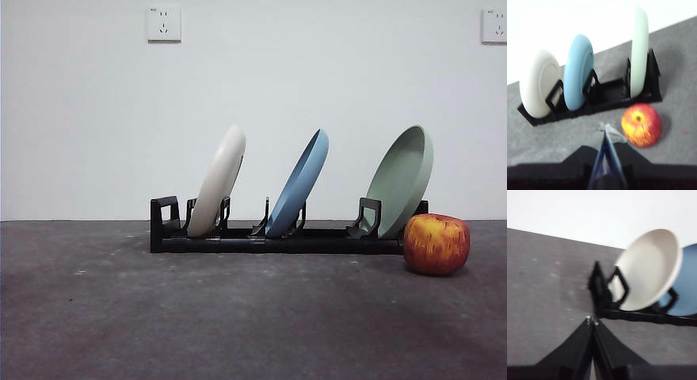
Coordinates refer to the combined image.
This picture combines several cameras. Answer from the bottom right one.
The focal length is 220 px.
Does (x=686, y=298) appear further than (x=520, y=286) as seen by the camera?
Yes

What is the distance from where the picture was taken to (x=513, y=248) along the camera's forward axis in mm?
618

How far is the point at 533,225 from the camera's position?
746 mm

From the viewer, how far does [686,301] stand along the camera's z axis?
0.514 meters

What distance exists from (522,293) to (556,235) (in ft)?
1.244

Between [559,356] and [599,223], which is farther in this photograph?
[599,223]

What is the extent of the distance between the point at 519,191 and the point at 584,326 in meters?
0.692

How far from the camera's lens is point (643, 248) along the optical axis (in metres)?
0.552

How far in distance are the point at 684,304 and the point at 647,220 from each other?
0.430 m

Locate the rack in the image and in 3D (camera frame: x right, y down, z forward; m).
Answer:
(665, 316), at (0.145, 0.073, 0.510)

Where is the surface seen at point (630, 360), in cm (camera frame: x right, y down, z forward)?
(1.0, 2.8, 8.3)

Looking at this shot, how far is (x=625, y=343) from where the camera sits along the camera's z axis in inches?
16.95

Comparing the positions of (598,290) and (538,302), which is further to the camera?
(598,290)

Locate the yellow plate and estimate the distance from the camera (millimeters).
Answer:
(648,269), 519 millimeters

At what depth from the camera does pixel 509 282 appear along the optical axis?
48.0 cm

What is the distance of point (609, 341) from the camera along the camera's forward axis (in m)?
0.099

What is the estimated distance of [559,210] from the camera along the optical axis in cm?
73.9

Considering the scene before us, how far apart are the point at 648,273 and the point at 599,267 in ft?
0.380

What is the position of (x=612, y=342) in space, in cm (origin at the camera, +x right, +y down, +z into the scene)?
(0.5, 2.5, 9.8)
